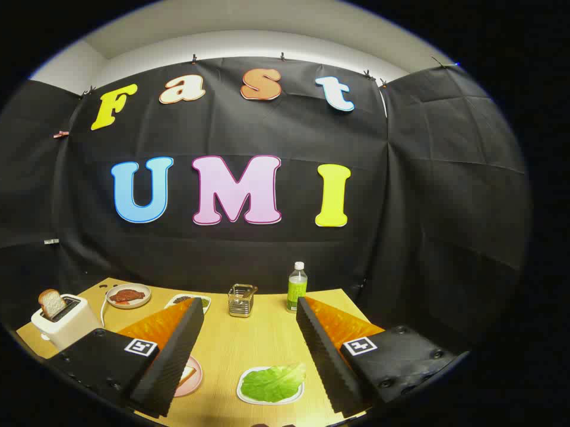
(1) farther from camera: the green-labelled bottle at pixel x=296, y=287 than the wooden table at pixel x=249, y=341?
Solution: Yes.
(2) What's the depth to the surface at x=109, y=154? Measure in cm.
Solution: 64.1 cm.
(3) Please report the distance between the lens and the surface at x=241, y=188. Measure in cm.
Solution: 78.8 cm.
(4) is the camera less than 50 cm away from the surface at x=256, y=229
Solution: No.
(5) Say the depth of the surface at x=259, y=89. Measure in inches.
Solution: 30.7 in.
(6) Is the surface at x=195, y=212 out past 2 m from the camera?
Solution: No.
